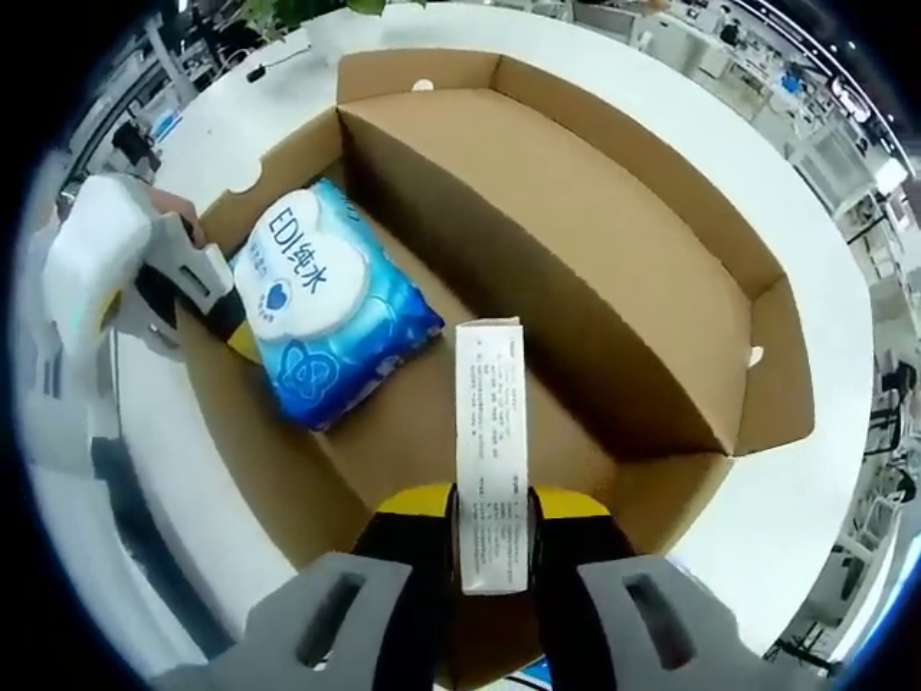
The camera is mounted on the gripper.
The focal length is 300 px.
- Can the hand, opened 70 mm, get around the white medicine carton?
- yes
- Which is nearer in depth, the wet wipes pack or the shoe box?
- the shoe box
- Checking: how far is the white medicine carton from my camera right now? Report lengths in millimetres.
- roughly 116 mm
